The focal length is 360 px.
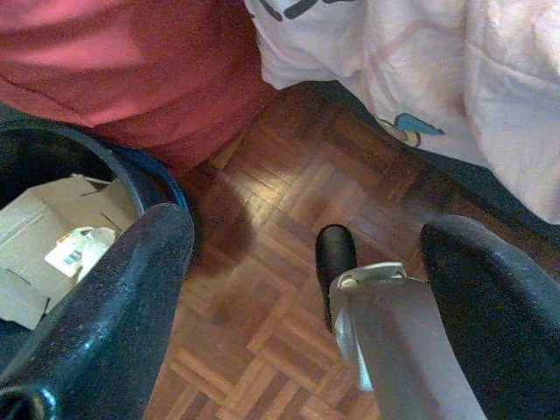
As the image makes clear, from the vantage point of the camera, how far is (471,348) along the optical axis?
0.254ft

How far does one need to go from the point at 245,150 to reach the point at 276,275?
23.7 centimetres

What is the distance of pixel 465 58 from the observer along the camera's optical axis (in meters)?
0.217

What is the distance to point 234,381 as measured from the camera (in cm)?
65.7

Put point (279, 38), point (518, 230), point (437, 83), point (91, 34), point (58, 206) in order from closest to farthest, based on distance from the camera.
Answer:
point (437, 83), point (91, 34), point (279, 38), point (58, 206), point (518, 230)

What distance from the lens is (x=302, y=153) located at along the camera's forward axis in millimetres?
632

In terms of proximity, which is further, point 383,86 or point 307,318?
point 307,318

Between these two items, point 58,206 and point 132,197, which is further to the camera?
point 58,206

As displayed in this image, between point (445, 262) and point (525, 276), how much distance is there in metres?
0.023

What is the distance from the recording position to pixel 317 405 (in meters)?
0.638

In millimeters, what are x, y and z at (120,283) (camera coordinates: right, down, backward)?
(-29, 14, -63)

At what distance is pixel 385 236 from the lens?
24.39 inches

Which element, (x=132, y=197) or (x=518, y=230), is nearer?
(x=132, y=197)

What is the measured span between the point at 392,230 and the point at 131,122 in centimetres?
44.9

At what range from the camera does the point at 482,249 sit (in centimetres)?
7.5

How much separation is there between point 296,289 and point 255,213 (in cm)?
15.6

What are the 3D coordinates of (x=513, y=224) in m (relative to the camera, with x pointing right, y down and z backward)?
(0.403, 0.029, -0.596)

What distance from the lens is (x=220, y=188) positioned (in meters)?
0.653

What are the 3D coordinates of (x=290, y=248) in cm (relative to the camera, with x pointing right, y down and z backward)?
(2.1, 7.3, -63.9)

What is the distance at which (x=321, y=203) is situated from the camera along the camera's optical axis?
0.631 meters

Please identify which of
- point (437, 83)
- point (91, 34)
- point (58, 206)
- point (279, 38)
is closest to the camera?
point (437, 83)

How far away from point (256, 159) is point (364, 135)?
7.77 inches

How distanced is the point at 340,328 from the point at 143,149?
0.334 metres
